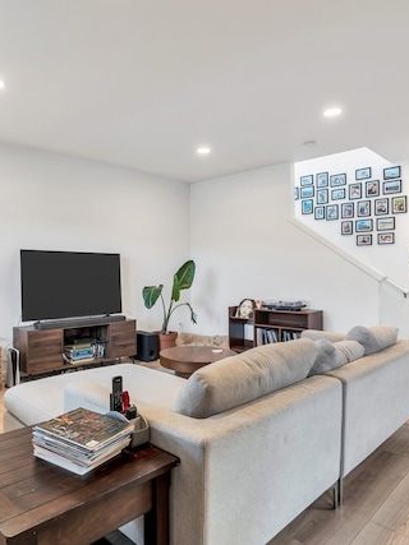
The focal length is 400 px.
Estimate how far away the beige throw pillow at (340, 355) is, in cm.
206.4
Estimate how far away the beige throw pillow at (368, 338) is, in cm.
248.8
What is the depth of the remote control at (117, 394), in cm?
147.9
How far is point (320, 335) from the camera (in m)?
3.04
